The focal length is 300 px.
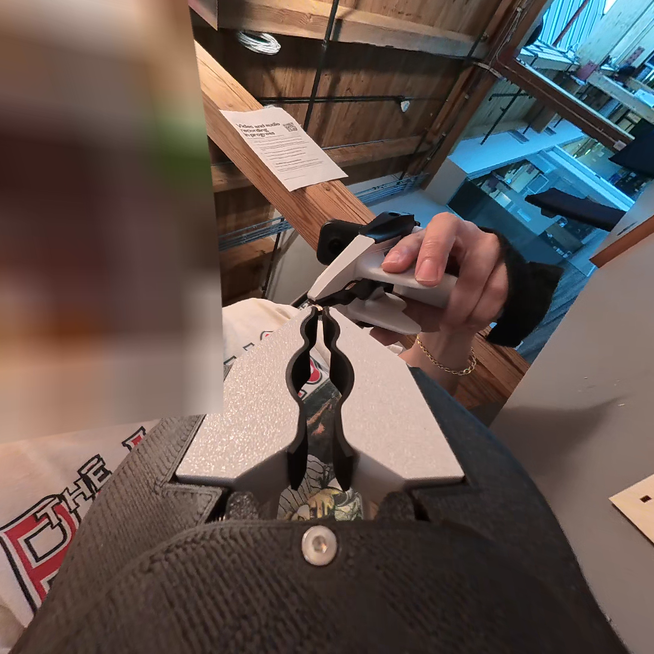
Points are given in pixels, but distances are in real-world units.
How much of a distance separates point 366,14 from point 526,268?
370.5 cm

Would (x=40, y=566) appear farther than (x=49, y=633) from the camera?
Yes

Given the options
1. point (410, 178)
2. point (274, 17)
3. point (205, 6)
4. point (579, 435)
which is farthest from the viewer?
point (410, 178)

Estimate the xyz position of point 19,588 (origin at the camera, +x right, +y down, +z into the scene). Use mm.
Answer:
(-211, 180, 195)

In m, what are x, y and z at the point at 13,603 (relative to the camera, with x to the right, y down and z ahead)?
(-0.210, 0.186, 0.190)

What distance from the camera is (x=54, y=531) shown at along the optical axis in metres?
0.22

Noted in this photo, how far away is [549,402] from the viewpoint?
0.888 ft

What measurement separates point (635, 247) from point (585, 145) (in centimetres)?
654.8

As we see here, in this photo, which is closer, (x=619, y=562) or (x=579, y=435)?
(x=619, y=562)

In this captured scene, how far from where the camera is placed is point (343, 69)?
3.18m

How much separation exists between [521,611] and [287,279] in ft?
14.80

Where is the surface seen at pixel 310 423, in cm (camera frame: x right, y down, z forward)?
(-1.9, 11.3, 34.2)

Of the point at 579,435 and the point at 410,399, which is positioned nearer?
the point at 410,399

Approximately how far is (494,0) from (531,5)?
43.3 cm

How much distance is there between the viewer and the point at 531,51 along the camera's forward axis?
467.9cm

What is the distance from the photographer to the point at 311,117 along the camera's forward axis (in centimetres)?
336.1

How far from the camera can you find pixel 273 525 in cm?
5.1

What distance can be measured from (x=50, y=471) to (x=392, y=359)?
301 millimetres

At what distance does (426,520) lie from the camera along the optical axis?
57 mm

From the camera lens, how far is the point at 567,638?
0.04 m

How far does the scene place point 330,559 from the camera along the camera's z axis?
4.8cm

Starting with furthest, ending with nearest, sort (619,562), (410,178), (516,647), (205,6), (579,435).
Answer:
(410,178)
(205,6)
(579,435)
(619,562)
(516,647)

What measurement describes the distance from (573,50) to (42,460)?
302.50 inches
